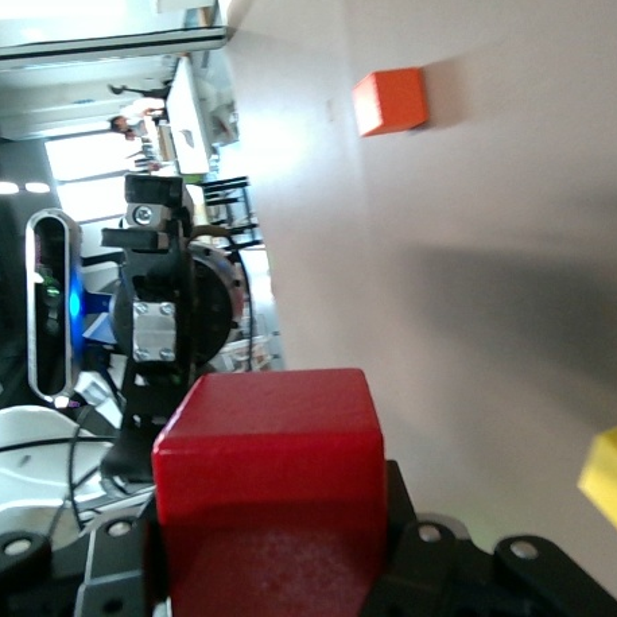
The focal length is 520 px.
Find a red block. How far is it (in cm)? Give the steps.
Position in the image: (390, 99)
Edge pixels: (355, 106), (423, 96)
Size in pixels = √((423 − 355)² + (106 − 96)²) = 69 px
Real size ≈ 6.6 cm
Depth = focal length × real size ÷ size in pixels = 520 × 6.6 ÷ 69 = 49.7 cm
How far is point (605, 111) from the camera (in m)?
0.298
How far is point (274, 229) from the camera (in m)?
1.198
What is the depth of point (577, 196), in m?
0.333
